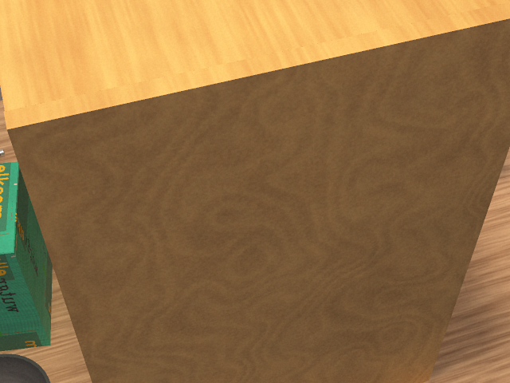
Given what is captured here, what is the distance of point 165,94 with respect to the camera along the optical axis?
39.1 centimetres

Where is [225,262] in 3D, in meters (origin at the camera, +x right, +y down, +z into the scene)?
(-0.019, 0.044, 0.512)

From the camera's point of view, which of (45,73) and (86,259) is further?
(86,259)

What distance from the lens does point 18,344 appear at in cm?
77.4

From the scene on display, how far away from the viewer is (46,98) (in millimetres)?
391

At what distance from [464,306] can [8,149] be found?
0.54 metres

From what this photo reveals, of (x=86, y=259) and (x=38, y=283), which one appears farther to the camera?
(x=38, y=283)

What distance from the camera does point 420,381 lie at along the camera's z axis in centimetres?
75.3

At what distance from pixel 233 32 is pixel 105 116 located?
0.271ft

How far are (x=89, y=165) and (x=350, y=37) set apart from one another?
0.15 m

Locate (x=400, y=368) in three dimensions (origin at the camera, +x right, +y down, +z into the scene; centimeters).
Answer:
(12.8, 15.5, 71.7)

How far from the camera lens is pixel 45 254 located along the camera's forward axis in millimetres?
811

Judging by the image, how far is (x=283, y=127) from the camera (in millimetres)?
435

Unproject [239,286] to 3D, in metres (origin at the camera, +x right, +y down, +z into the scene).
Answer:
(-0.010, 0.062, 0.537)

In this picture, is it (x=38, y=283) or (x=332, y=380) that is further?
(x=38, y=283)

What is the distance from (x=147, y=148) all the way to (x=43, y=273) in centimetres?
41.3

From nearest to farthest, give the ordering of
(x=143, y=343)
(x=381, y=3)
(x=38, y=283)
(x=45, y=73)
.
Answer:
(x=45, y=73) → (x=381, y=3) → (x=143, y=343) → (x=38, y=283)

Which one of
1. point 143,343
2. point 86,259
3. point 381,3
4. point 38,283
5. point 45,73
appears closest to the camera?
point 45,73

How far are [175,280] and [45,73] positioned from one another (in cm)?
16.5

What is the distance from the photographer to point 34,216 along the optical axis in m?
0.77

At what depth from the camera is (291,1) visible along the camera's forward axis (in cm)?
43.8

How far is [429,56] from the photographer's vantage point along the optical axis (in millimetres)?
430

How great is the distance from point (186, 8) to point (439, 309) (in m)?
0.35
